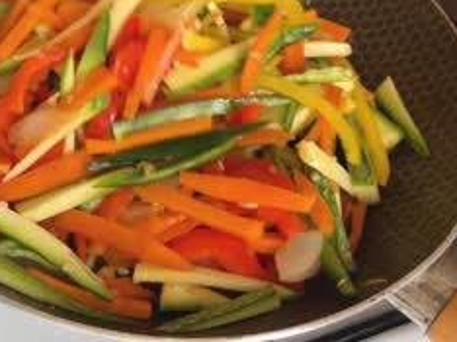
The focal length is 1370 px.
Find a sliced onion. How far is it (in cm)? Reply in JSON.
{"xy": [38, 126], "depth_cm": 56.9}
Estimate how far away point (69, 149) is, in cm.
56.9
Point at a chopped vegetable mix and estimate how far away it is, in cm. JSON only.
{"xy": [157, 131], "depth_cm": 56.6}
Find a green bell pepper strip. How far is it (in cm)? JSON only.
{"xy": [190, 112], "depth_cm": 56.9}
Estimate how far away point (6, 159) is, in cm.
56.9
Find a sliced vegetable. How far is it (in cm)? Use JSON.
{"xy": [206, 280], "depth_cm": 54.3}
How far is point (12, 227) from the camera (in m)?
0.544
